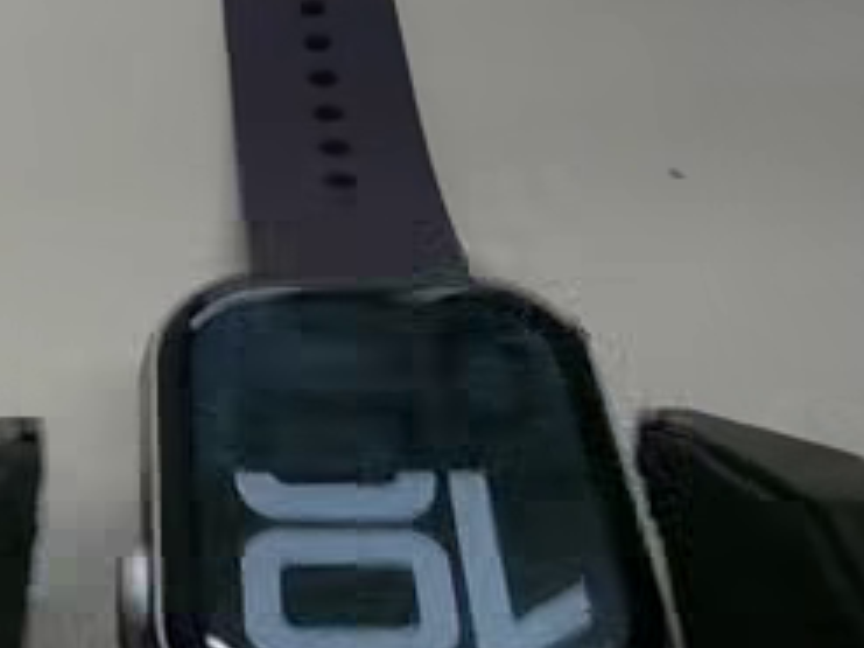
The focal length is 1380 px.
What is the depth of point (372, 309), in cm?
10.4
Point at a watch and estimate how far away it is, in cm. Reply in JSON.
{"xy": [397, 611], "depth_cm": 8.7}
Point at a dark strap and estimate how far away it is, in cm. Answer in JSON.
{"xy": [334, 166], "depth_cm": 13.2}
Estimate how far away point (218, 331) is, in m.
0.10
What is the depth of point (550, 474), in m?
0.09
